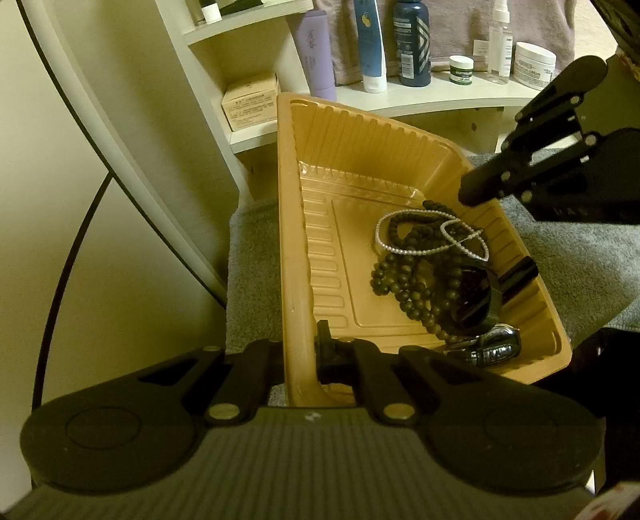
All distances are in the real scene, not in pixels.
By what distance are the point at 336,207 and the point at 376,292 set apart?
91mm

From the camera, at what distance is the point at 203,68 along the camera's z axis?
23.8 cm

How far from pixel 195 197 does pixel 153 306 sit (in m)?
0.192

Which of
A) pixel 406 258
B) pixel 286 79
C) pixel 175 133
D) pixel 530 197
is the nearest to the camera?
pixel 530 197

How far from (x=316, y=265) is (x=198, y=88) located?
0.660ft

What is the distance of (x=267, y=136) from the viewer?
0.292 meters

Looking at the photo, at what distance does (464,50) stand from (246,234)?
37.9cm

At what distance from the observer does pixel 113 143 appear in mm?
305

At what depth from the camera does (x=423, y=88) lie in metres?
0.296

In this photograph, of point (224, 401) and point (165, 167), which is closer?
point (224, 401)

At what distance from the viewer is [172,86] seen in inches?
12.34

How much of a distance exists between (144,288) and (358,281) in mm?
309

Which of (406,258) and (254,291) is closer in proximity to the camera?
(406,258)

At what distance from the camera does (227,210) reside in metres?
0.509

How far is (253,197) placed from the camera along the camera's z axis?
0.363m

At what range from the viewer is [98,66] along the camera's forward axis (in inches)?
9.73

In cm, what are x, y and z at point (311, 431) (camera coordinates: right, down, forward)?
(0.0, 3.6, 5.3)

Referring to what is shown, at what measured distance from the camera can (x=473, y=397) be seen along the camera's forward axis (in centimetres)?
5.8

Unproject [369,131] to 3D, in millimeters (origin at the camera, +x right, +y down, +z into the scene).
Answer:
(58, -125, 276)

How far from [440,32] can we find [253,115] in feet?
0.854

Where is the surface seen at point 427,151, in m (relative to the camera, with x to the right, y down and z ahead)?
(0.127, -0.116, 0.296)

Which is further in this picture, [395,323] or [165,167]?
[165,167]

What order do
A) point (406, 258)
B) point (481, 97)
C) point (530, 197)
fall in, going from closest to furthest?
point (530, 197) < point (406, 258) < point (481, 97)
